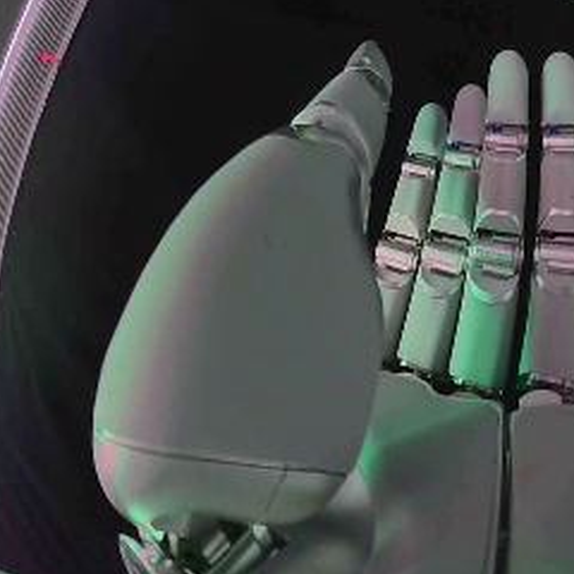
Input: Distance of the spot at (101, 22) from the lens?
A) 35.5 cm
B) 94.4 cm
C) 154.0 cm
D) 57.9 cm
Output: B)
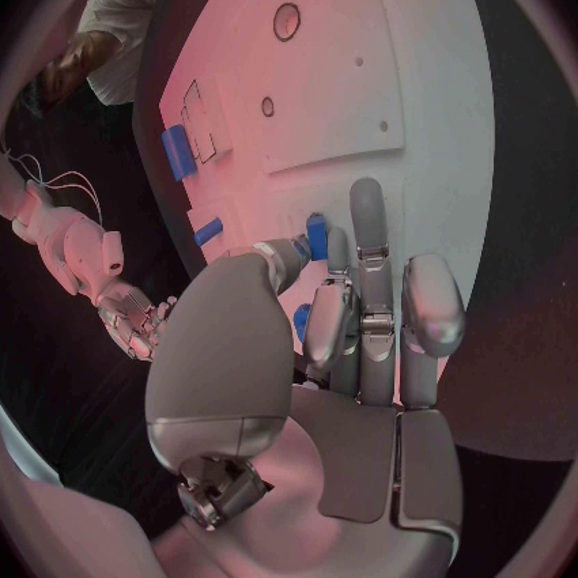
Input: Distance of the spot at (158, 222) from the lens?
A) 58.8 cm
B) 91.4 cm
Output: A)
